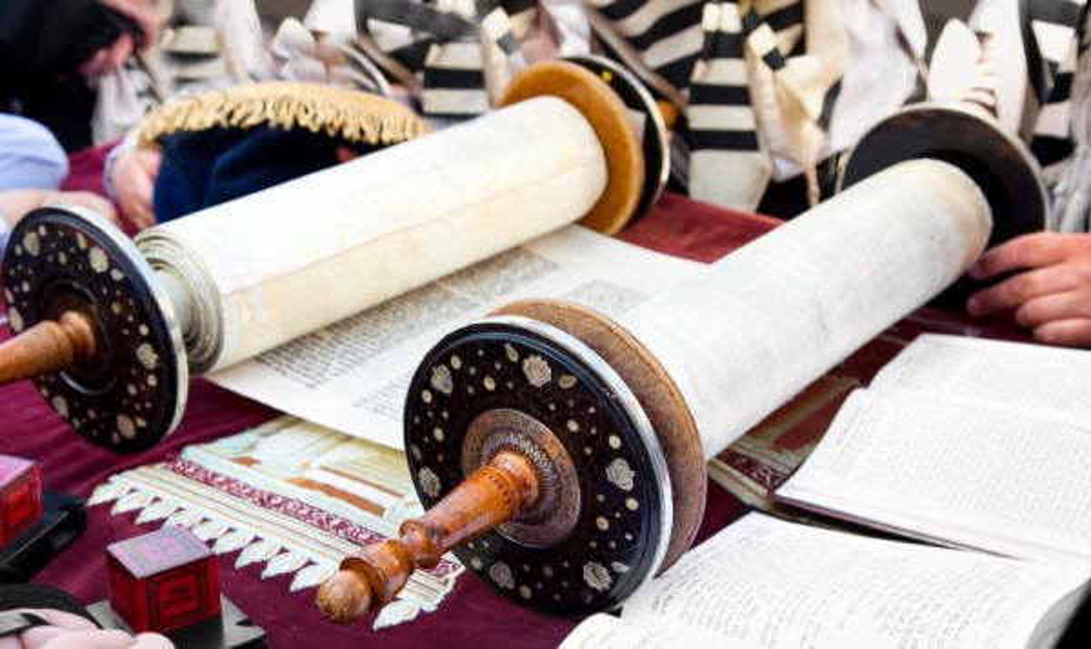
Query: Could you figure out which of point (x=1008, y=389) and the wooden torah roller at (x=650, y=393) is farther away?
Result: point (x=1008, y=389)
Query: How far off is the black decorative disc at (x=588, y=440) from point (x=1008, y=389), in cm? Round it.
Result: 45 cm
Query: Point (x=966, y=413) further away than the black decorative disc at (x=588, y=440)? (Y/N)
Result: Y
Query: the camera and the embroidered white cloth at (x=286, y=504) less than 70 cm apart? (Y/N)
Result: N
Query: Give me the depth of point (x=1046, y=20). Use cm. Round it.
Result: 172 cm
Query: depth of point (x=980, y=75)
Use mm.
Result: 1764 mm
